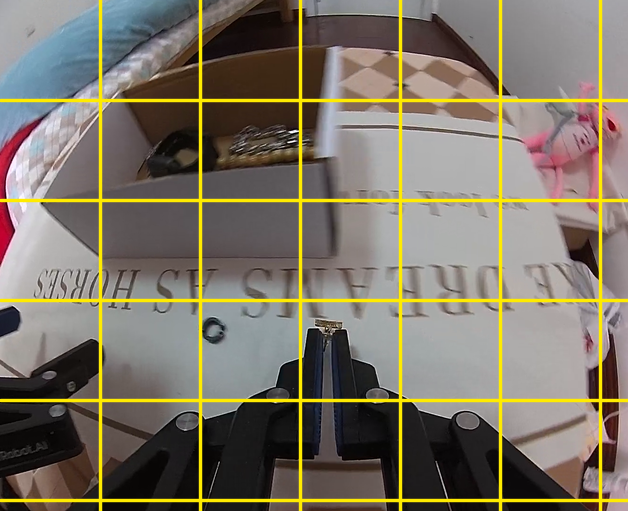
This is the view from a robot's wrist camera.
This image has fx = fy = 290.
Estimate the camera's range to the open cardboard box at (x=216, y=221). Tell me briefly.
It's 13.3 cm away.
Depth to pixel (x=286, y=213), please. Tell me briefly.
I'd estimate 12.6 cm.
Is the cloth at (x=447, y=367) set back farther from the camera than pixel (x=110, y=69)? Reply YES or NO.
NO
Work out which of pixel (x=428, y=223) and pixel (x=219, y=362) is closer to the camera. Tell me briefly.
Pixel (x=219, y=362) is the nearer one.
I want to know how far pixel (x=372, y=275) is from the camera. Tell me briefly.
Approximately 15.3 cm.
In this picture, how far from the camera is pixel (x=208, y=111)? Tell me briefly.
The depth is 20.0 cm.
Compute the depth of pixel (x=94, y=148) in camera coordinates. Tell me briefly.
Depth: 15.9 cm.
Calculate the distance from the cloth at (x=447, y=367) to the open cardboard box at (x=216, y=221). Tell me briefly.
That's roughly 13.3 cm.
